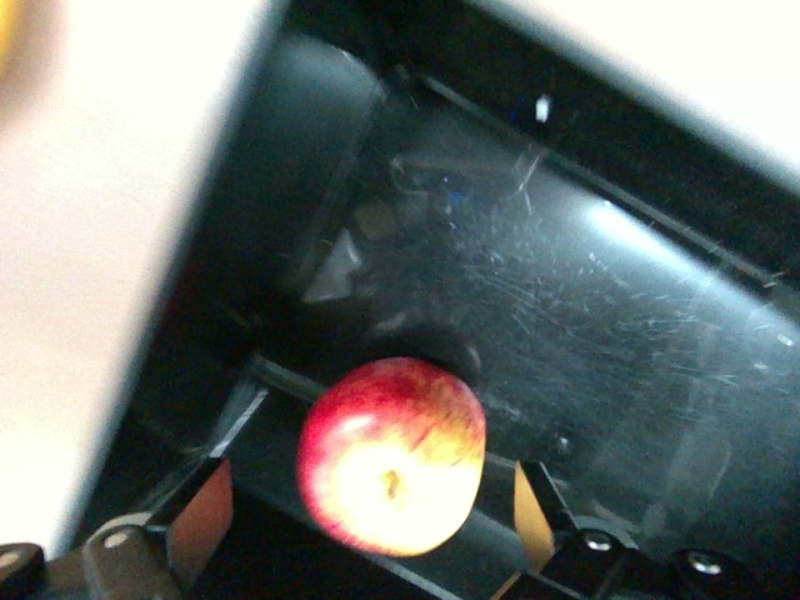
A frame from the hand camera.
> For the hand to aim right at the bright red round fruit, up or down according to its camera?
Go up to aim at the bright red round fruit.
